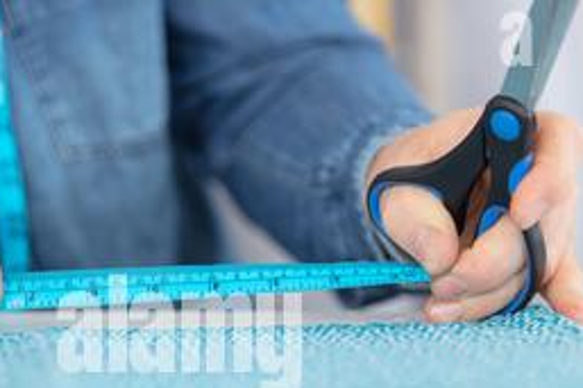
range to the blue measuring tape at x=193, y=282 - 82.4 centimeters
